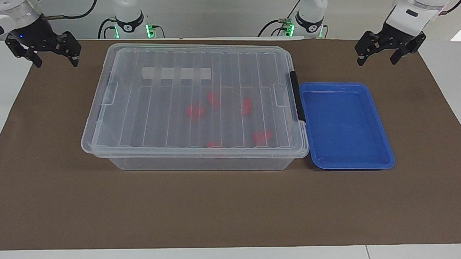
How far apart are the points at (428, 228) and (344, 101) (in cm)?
44.9
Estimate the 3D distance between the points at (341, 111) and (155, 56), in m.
0.678
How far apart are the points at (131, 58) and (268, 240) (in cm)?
67.8
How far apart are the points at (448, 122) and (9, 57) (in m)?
1.683
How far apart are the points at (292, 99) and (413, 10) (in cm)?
38.0
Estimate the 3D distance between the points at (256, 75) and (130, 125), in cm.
40.6
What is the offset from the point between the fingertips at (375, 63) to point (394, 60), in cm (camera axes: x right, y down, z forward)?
4.3, -0.6, -1.2
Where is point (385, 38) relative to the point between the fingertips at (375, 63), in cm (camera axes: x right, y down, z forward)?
-2.4, -4.5, -9.0
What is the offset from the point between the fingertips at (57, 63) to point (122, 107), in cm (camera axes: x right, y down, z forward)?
13.2, 11.6, 9.2
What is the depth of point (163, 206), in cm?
84.3
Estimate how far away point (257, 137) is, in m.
0.793
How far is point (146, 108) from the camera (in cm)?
82.5
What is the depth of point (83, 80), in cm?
110.4
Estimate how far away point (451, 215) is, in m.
0.846
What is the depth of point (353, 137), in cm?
97.7
